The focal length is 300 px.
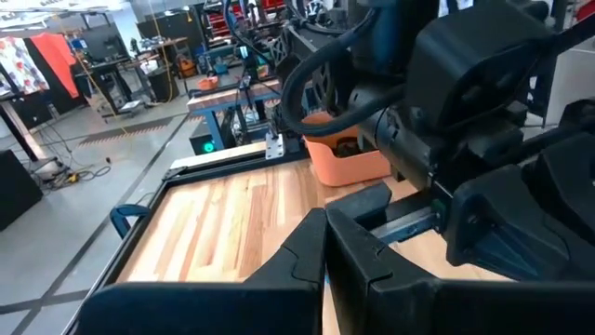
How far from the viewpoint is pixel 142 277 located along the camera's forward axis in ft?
1.77

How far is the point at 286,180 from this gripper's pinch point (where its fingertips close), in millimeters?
629

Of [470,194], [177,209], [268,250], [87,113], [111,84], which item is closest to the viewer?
[470,194]

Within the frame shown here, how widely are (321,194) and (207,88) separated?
5.091 ft

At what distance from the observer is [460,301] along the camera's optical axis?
0.116 feet

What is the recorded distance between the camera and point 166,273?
0.54 m

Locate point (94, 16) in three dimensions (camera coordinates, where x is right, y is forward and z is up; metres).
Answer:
(-3.235, 4.701, 2.427)

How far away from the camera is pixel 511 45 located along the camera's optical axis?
122 mm

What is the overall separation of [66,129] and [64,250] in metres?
3.82

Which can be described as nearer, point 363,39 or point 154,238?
point 363,39

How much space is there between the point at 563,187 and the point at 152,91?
19.901 feet

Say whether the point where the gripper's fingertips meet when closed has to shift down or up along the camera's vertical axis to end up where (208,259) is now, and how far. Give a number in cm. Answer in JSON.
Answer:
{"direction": "down", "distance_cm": 14.3}

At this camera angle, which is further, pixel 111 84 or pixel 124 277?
pixel 111 84

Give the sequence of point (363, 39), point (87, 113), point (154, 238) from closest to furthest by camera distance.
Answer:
point (363, 39) < point (154, 238) < point (87, 113)

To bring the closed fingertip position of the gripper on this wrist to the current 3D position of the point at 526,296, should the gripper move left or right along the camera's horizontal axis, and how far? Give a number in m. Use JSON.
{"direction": "right", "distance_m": 0.017}

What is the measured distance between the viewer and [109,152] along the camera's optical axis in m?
4.06

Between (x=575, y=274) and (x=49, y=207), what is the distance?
3897 millimetres

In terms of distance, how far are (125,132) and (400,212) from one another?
541.8cm

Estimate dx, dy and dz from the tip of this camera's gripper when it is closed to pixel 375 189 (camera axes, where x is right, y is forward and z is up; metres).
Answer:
(0.025, 0.031, 0.010)

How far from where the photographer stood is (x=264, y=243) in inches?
21.86

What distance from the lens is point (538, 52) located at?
0.426ft

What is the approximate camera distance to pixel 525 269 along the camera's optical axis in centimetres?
13.2

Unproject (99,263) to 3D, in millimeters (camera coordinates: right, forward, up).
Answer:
(-1385, 2062, -646)

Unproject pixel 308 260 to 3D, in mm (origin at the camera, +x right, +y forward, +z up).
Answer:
(2, 67, -20)

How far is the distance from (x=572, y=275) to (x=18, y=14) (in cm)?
617.2

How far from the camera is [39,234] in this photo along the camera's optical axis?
2576 millimetres

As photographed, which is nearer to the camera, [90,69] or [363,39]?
[363,39]
